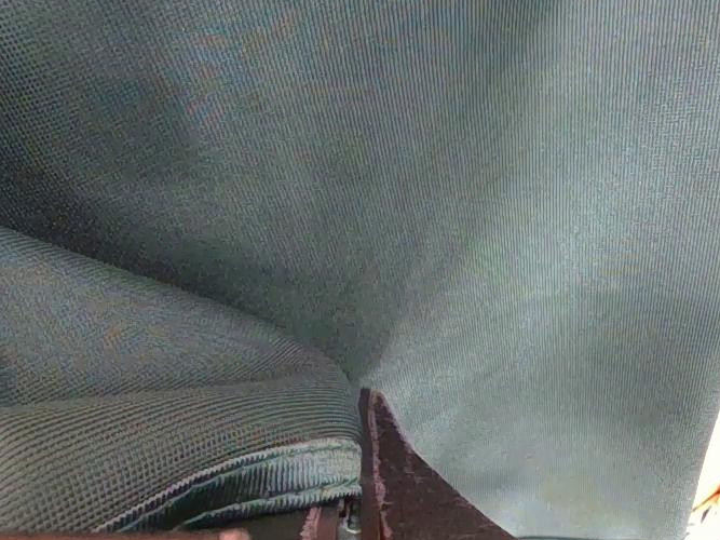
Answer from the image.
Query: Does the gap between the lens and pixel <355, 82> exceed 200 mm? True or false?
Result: false
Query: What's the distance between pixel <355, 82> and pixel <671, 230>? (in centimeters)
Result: My estimate is 9.6 cm.
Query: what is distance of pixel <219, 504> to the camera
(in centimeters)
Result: Around 9.3 cm.
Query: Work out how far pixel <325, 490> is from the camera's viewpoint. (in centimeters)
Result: I'd estimate 8.9 cm.
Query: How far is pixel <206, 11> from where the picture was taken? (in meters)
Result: 0.106 m, roughly.
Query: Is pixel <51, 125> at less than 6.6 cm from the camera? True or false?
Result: false
